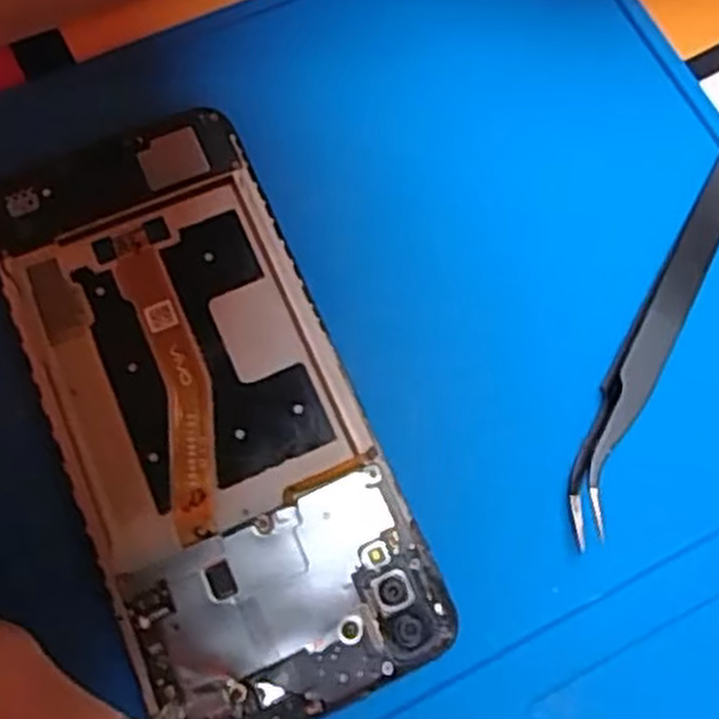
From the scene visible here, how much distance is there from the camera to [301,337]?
21.7 cm

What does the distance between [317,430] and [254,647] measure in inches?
2.02

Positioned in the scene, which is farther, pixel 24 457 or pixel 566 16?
pixel 566 16

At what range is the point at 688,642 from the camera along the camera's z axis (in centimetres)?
21.1

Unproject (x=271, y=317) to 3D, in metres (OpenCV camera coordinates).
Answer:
(-0.022, -0.011, 0.218)

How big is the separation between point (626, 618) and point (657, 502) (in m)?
0.029

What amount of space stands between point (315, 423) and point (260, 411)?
1.4 cm

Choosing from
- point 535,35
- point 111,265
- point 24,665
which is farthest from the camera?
point 535,35

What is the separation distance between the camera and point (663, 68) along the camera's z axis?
249 mm

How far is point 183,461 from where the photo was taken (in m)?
0.208

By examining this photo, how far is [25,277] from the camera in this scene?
216mm

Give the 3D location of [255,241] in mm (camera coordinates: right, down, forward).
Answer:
(-27, -31, 222)

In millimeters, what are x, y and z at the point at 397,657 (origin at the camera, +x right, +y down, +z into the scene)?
(8, 66, 198)

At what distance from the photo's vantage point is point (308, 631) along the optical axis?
0.198 m

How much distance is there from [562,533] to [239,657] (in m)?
0.082

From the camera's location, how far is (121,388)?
212 mm

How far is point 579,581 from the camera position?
21.3 centimetres

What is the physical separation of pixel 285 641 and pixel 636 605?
0.276ft

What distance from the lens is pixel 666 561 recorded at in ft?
0.708

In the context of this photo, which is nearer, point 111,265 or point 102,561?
point 102,561

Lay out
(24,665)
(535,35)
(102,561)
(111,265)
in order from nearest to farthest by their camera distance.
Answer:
(24,665)
(102,561)
(111,265)
(535,35)

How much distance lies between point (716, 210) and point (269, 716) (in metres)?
0.171
